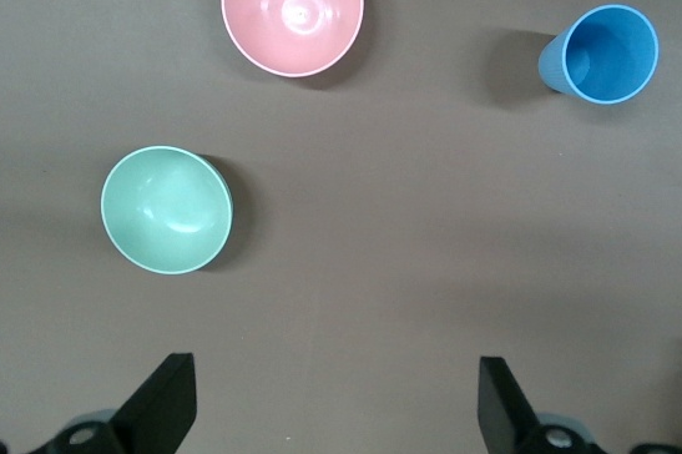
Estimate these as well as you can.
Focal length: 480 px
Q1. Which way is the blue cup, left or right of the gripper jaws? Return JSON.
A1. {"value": "right"}

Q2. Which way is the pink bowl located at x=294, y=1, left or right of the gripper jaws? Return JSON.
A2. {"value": "left"}

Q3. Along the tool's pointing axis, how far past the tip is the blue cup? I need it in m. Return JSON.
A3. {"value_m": 0.333}

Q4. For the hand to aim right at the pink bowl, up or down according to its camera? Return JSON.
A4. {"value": "up"}

